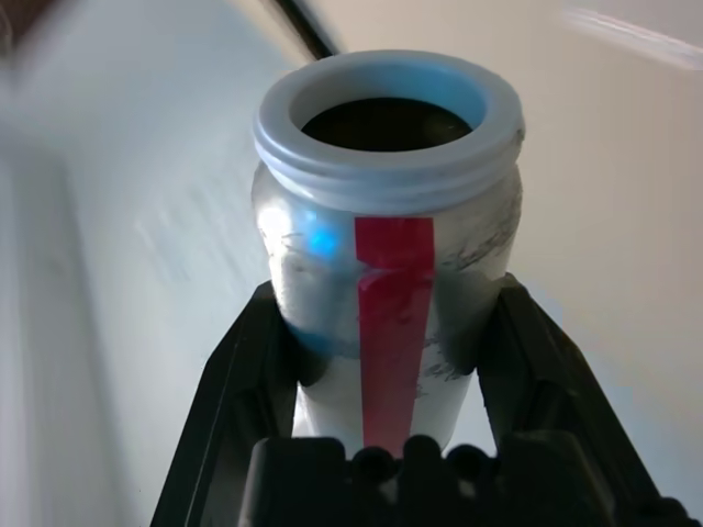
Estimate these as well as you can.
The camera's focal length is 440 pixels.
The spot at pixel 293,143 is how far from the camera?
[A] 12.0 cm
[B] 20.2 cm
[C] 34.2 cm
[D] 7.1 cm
[D] 7.1 cm
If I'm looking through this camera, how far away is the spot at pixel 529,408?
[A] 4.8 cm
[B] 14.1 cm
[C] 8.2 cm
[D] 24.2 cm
[C] 8.2 cm
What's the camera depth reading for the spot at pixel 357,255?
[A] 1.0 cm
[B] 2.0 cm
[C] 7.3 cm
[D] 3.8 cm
[C] 7.3 cm
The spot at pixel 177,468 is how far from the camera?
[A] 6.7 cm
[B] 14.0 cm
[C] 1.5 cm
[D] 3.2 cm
[A] 6.7 cm
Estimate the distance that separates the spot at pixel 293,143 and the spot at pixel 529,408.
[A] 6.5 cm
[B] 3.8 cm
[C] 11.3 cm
[A] 6.5 cm
